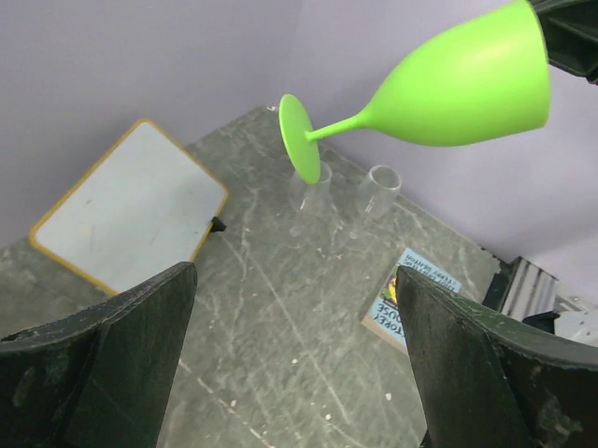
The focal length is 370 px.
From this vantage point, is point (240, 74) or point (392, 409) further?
point (240, 74)

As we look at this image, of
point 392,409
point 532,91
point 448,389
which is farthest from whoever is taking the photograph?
point 392,409

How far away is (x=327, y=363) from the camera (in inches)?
23.22

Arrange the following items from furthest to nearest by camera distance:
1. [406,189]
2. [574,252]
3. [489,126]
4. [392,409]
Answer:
[406,189] > [574,252] > [392,409] > [489,126]

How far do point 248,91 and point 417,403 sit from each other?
743 millimetres

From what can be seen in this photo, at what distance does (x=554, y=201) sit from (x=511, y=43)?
2.093 feet

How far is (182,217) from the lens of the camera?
638mm

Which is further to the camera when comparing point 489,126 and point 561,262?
point 561,262

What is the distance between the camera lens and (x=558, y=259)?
0.774 metres

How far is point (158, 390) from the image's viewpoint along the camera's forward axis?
11.7 cm

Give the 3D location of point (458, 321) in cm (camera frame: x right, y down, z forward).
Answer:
(4.3, 2.6, 9.8)

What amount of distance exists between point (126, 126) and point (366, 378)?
600 millimetres

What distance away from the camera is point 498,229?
819 mm

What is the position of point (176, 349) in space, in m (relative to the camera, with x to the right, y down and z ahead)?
(-0.045, 0.045, 0.134)

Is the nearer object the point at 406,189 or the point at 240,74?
the point at 240,74

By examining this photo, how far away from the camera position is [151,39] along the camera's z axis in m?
0.581

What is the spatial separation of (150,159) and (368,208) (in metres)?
0.405

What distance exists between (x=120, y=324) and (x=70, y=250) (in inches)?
18.89

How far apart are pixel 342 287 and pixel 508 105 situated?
50.6cm

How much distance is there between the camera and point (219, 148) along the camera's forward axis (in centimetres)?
84.0

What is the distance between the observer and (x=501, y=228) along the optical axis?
812mm

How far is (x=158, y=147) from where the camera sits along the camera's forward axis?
0.648 m

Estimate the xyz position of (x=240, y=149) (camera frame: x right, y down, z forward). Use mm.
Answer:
(-134, -179, 853)
